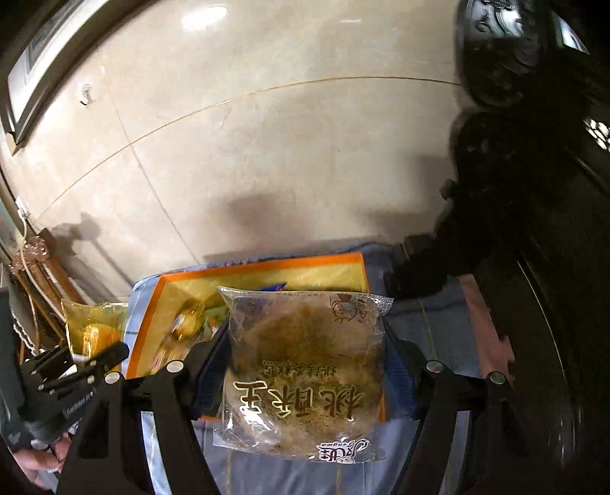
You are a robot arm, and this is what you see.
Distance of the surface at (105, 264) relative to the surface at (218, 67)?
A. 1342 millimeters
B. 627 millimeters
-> B. 627 millimeters
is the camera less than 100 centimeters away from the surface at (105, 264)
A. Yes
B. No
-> A. Yes
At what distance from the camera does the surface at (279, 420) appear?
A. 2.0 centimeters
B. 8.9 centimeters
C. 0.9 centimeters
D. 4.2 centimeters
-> B. 8.9 centimeters
